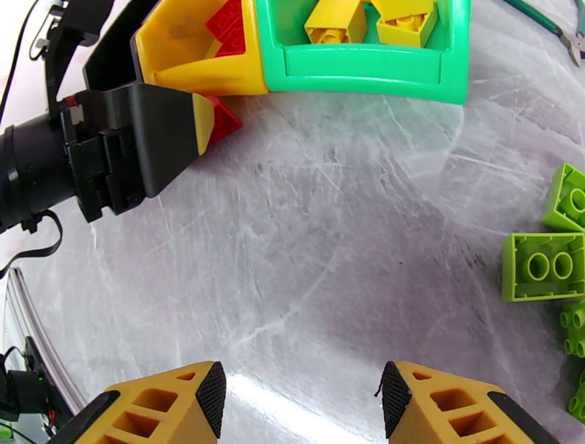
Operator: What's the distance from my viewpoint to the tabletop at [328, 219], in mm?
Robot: 177 mm.
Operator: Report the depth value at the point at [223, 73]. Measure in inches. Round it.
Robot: 7 in.
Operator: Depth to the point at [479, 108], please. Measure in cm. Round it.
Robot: 16 cm.
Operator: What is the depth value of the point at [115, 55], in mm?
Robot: 268 mm.
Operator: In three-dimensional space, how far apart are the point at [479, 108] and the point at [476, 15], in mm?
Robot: 105 mm.
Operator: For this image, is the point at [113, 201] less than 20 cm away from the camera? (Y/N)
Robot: Y.
